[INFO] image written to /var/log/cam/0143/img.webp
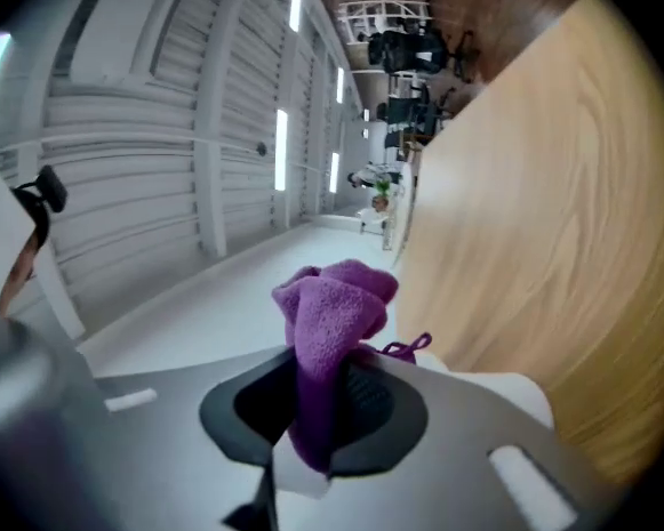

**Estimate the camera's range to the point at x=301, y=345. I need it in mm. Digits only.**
85

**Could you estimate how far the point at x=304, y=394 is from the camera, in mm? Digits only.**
82

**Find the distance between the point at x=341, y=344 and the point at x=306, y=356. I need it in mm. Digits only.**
19

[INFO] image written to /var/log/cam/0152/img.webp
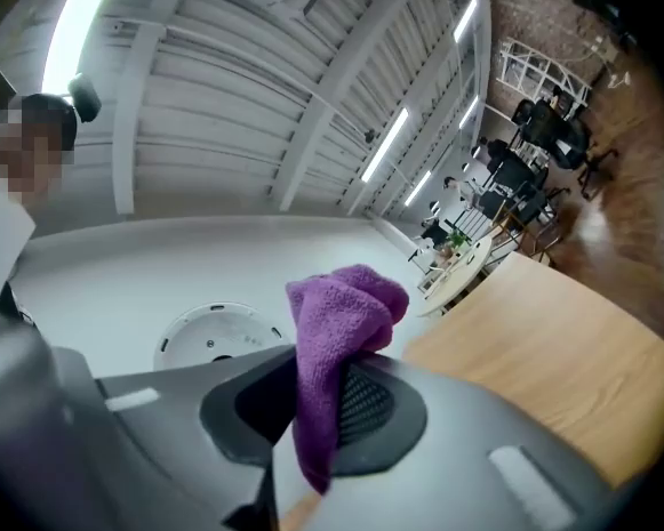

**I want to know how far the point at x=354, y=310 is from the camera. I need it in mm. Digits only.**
91

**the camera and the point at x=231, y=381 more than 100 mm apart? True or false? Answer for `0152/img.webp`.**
False

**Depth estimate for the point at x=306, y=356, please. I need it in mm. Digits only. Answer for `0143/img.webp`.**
83

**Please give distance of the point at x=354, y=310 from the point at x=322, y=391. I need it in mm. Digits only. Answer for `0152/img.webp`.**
52

